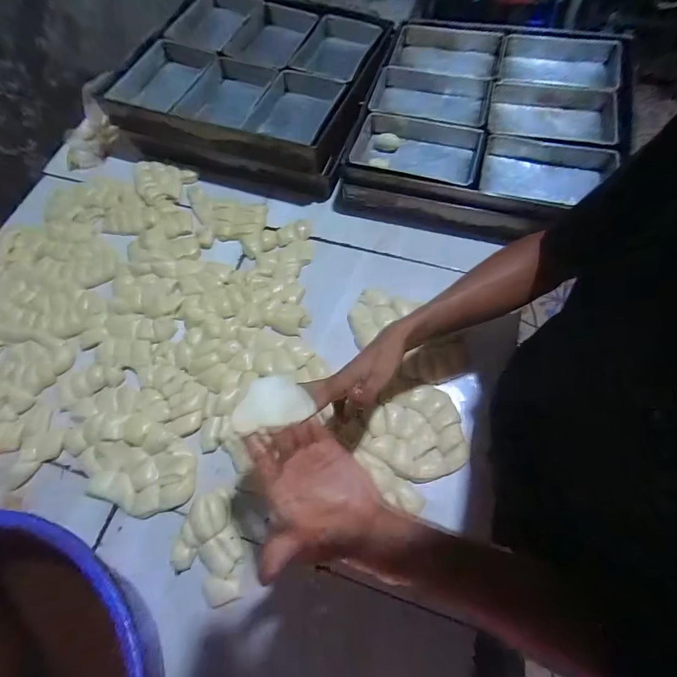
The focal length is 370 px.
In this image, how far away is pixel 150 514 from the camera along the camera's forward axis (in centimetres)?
51.3

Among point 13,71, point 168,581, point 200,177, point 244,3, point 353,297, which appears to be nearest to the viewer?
point 168,581

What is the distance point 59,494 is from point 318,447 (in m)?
0.448

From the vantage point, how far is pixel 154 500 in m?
0.510

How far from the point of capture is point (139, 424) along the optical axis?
54.7 centimetres

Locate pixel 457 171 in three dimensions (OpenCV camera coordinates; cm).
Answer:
(21.6, -30.2, 66.7)

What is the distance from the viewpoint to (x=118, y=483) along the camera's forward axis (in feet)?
1.710

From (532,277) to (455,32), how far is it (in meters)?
0.682

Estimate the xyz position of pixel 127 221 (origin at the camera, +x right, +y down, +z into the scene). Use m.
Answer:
(-0.412, -0.228, 0.715)

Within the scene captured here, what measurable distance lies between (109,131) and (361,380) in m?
0.830

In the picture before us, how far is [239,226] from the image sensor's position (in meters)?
0.698

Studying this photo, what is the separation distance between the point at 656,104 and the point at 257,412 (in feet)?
8.466

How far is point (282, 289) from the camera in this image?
647 millimetres

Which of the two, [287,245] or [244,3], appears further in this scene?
[244,3]

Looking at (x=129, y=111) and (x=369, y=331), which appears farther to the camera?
(x=129, y=111)

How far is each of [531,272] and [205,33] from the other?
944 mm

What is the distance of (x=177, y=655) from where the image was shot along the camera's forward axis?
17.03 inches

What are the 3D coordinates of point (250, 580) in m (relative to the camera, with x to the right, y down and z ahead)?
(-0.113, 0.308, 0.469)

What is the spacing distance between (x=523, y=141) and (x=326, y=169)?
1.172ft

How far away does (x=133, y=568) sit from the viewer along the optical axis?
49.0 cm

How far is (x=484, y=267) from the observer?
44.1 centimetres

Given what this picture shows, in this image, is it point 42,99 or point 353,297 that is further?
point 42,99

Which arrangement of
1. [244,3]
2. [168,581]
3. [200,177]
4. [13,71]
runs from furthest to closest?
[13,71], [244,3], [200,177], [168,581]
